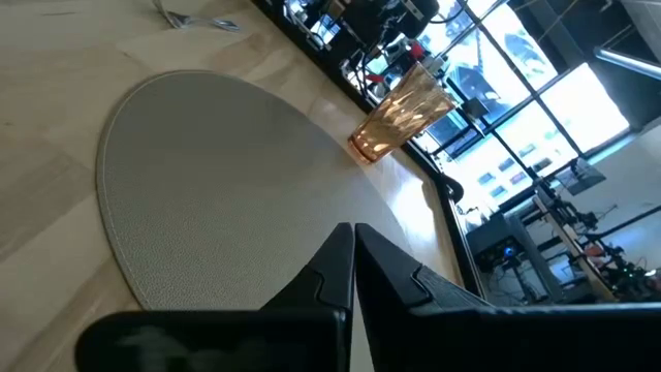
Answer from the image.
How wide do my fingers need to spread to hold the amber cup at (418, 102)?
About 7.0 centimetres, judging by the image.

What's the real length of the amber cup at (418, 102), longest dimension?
16.6 centimetres.

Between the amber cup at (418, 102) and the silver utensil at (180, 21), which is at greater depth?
That's the amber cup.

